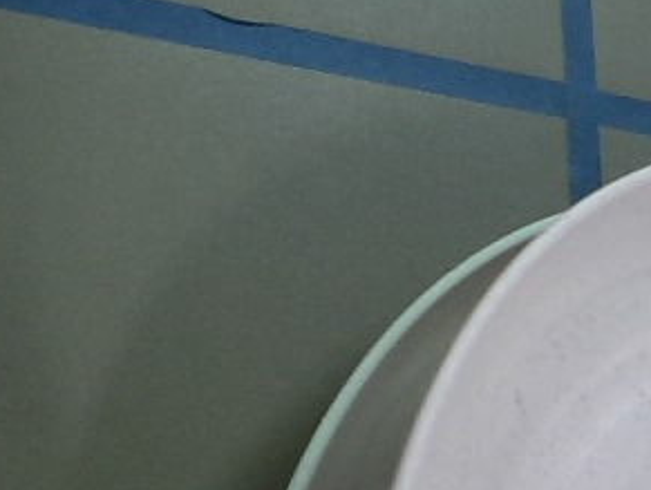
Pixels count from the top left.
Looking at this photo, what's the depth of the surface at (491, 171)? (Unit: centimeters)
25.6
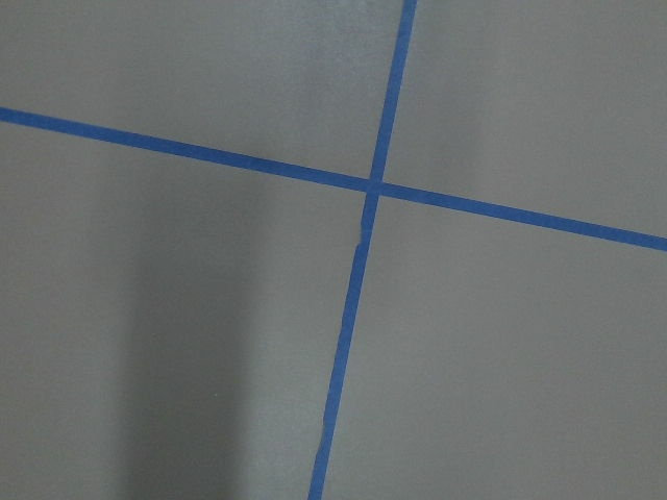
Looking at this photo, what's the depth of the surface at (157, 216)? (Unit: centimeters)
35.8
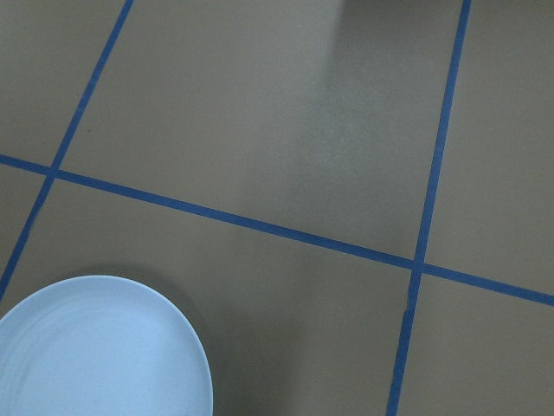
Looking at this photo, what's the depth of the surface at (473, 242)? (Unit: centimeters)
41.1
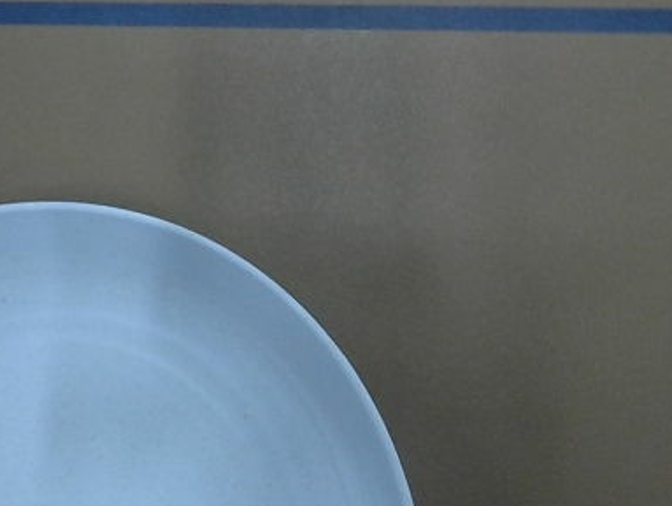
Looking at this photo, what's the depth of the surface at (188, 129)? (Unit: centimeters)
29.1
